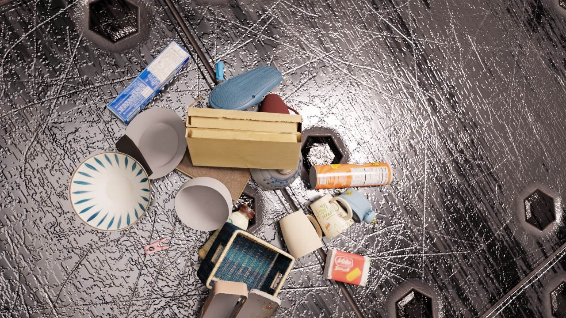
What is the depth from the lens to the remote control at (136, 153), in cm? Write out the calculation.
Edge pixels: (118, 140), (152, 173)
Physical size parallel to the image plane ≈ 11.0 cm
Apparent size = √((152 - 118)² + (173 - 140)²) = 47 px
Focal length ≈ 410 px
Distance = focal length · physical size / apparent size = 410 · 11.0 / 47 = 96.0 cm
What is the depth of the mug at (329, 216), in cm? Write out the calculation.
Edge pixels: (323, 196), (343, 231)
Physical size parallel to the image plane ≈ 10.4 cm
Apparent size = √((343 - 323)² + (231 - 196)²) = 40 px
Distance = focal length · physical size / apparent size = 410 · 10.4 / 40 = 106.6 cm
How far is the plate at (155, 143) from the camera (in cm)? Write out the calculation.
Edge pixels: (179, 115), (137, 161)
Physical size parallel to the image plane ≈ 14.4 cm
Apparent size = √((179 - 137)² + (161 - 115)²) = 62 px
Distance = focal length · physical size / apparent size = 410 · 14.4 / 62 = 95.2 cm
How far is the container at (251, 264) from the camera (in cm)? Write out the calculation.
Edge pixels: (207, 249), (281, 287)
Physical size parallel to the image plane ≈ 19.2 cm
Apparent size = √((281 - 207)² + (287 - 249)²) = 83 px
Distance = focal length · physical size / apparent size = 410 · 19.2 / 83 = 94.8 cm
